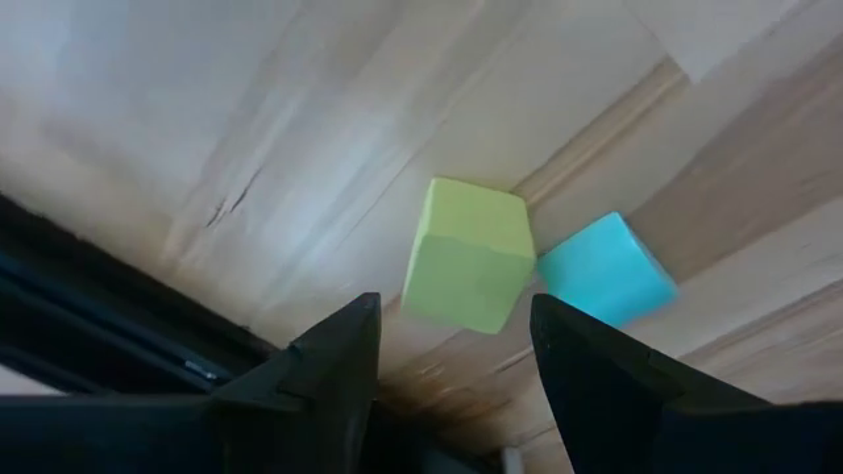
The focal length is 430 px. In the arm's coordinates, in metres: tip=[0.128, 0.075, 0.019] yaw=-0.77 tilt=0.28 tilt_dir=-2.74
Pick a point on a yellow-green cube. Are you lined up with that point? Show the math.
Yellow-green cube: at (468, 256)
Spot straight below the gripper: (464, 305)
Offset right in the image ≈ 0.000 m
Offset up in the image ≈ 0.016 m
Image right, in the arm's axes = (cos(yaw), sin(yaw)) = (cos(-0.77), sin(-0.77)) = (0.718, -0.696)
Image up, in the arm's axes = (-sin(yaw), cos(yaw)) = (0.696, 0.718)
Move = offset right × image right + offset up × image up = 0.000 × (0.718, -0.696) + 0.016 × (0.696, 0.718) = (0.011, 0.011) m
New position = tip + move = (0.128, 0.075) + (0.011, 0.011) = (0.139, 0.086) m
Distance to move = √(0.011² + 0.011²) = 0.016 m
Lined up (within 0.02 m)? 0.016 < 0.02, so yes
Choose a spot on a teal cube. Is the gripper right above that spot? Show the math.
Teal cube: at (609, 267)
Spot straight below the gripper: (464, 305)
Offset right in the image ≈ 0.041 m
Offset up in the image ≈ 0.001 m
Image right, in the arm's axes = (cos(yaw), sin(yaw)) = (cos(-0.77), sin(-0.77)) = (0.718, -0.696)
Image up, in the arm's axes = (-sin(yaw), cos(yaw)) = (0.696, 0.718)
Move = offset right × image right + offset up × image up = 0.041 × (0.718, -0.696) + 0.001 × (0.696, 0.718) = (0.030, -0.028) m
New position = tip + move = (0.128, 0.075) + (0.030, -0.028) = (0.158, 0.047) m
Distance to move = √(0.030² + (-0.028)²) = 0.041 m
Lined up (within 0.02 m)? 0.041 ≥ 0.02, so no
